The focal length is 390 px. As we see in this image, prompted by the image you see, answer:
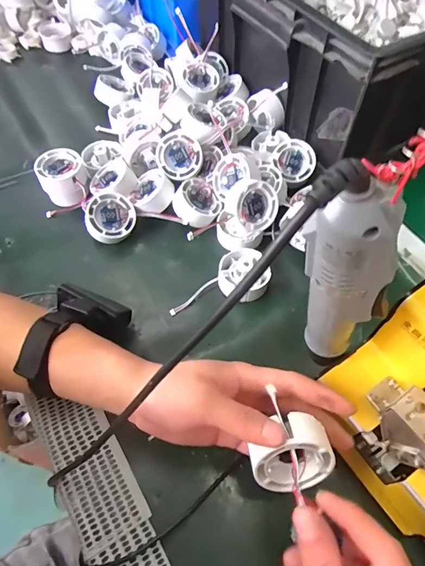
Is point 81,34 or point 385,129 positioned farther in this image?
point 81,34

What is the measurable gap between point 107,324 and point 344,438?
0.22 meters

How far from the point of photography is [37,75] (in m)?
0.68

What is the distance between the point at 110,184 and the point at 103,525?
345mm

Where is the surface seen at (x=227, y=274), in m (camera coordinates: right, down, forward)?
(0.016, -0.009, 0.416)

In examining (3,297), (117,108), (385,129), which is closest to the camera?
(3,297)

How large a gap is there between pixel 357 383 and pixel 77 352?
214 mm

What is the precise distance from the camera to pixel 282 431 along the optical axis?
0.803 feet

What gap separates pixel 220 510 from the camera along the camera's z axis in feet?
1.03

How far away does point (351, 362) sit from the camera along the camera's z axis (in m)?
0.29

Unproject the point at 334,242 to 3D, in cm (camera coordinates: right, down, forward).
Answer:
(5.4, -1.8, 17.4)

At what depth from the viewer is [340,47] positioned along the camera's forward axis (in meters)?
0.39

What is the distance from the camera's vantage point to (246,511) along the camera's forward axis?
0.31m

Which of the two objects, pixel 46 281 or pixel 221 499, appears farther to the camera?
pixel 46 281

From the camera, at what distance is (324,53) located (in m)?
0.40

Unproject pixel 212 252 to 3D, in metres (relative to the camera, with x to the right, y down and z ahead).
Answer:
(0.000, -0.033, 0.428)

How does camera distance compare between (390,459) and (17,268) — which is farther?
(17,268)

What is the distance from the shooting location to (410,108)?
46.2 cm

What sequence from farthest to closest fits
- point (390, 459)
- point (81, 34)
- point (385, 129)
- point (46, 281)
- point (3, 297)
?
point (81, 34)
point (385, 129)
point (46, 281)
point (3, 297)
point (390, 459)

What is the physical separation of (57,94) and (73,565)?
0.73 metres

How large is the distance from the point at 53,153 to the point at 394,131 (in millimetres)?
418

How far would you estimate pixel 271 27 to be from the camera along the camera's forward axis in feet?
1.43

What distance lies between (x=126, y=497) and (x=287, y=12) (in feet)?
1.64
